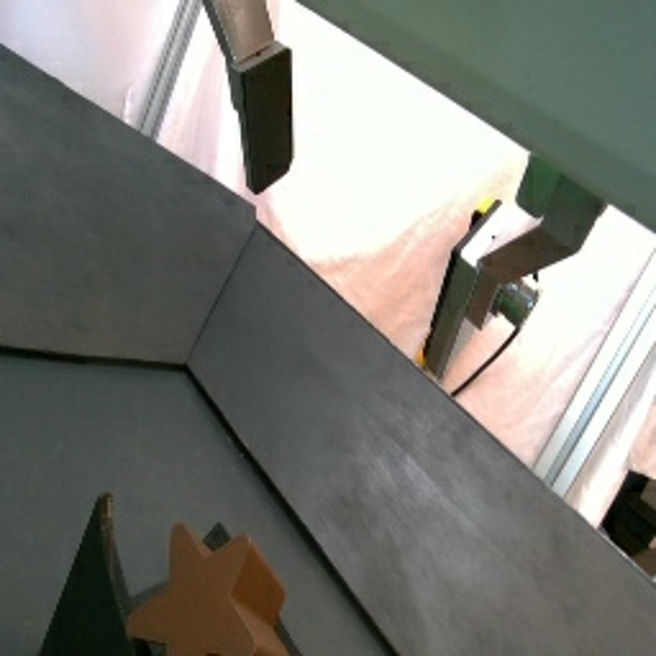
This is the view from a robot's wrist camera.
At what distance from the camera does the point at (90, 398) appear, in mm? About 358 millimetres.
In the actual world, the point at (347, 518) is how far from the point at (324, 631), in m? Roughly 0.086 metres.
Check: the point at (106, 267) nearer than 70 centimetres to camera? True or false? true
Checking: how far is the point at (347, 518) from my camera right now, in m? Roughly 0.387 metres from the viewpoint.
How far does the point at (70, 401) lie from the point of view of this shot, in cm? Maybe 34.0 centimetres.
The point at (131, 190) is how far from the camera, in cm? The camera is 44.8 centimetres from the point at (131, 190).
